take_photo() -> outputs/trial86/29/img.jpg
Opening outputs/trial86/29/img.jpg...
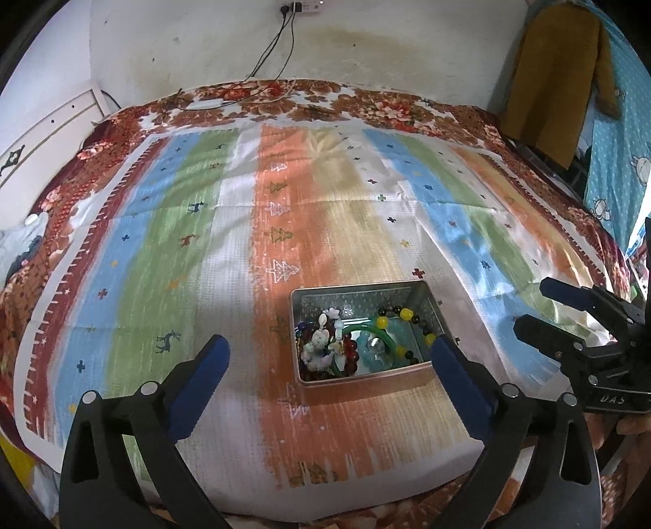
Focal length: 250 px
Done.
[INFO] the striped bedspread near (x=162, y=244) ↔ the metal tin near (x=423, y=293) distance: 14.3 inches
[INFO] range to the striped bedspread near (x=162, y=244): 12.5 inches
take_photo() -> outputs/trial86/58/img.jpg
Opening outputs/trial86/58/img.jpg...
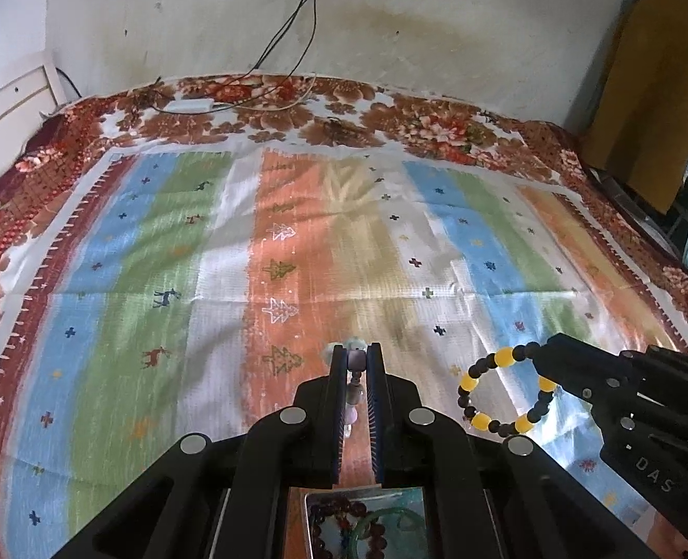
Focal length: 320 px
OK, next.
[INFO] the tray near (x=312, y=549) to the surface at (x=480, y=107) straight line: 49.9 inches
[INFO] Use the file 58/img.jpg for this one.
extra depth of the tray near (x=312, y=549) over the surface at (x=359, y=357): 2.9 inches
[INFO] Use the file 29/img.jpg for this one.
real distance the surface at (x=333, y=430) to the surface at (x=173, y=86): 49.9 inches
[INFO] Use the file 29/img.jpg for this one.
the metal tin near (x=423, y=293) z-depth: 9.6 inches
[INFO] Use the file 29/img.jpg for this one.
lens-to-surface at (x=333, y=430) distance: 7.7 inches
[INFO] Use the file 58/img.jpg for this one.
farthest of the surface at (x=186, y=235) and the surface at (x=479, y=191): the surface at (x=479, y=191)
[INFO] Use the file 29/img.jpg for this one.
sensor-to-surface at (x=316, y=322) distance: 10.3 inches
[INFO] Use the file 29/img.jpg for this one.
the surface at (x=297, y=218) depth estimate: 15.3 inches
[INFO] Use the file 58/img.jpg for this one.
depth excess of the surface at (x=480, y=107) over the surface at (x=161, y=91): 9.5 inches
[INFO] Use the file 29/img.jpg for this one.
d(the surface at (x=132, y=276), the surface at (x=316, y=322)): 10.6 inches
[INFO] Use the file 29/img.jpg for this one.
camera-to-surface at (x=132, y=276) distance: 10.7 inches
